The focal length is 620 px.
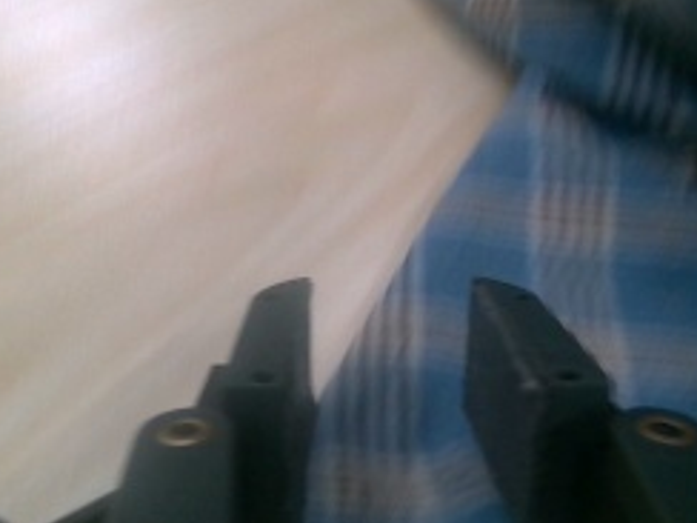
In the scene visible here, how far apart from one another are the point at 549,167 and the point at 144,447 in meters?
0.158

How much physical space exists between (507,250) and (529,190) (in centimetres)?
2.4

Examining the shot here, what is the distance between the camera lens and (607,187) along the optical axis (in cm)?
19.0

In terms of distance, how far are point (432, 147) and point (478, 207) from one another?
0.083 feet

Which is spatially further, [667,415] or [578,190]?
[578,190]

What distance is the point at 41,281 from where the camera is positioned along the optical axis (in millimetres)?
152

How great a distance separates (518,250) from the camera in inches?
6.92

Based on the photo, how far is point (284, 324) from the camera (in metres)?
0.089

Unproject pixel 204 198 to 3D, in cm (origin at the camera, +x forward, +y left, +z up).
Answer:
(17.3, 4.0, 1.7)

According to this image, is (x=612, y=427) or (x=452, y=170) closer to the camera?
(x=612, y=427)

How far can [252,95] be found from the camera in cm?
19.8

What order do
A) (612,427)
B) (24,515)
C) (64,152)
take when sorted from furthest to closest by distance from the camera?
(64,152), (24,515), (612,427)

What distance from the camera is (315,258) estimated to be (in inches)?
6.46

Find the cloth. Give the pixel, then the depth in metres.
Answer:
[638,232], 0.182 metres

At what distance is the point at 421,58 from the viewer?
21.5 centimetres

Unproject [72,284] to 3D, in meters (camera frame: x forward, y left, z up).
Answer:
(0.152, 0.069, -0.006)

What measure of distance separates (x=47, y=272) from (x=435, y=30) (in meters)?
0.153

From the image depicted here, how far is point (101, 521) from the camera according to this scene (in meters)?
0.065
